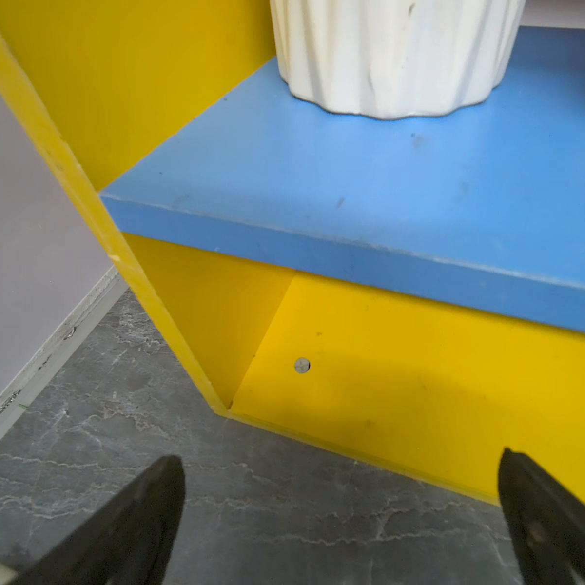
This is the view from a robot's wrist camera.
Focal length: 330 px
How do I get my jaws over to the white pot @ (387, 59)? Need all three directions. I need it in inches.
0.7 right / 4.0 up / 2.3 forward

